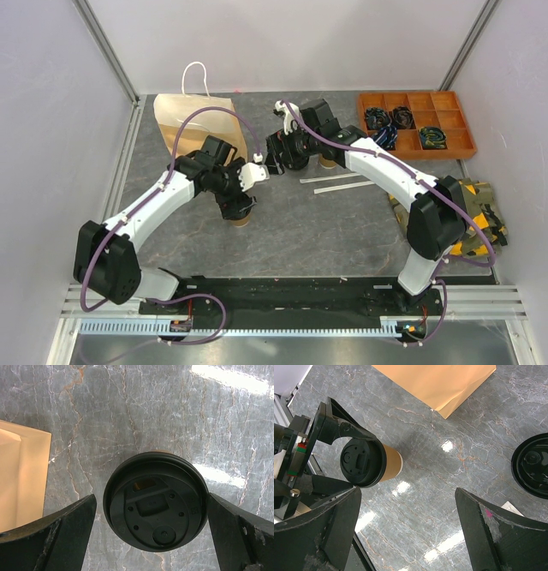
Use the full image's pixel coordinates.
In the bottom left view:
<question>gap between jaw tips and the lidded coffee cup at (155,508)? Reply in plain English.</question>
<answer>The gap between the jaw tips and the lidded coffee cup at (155,508) is about 9 mm.</answer>
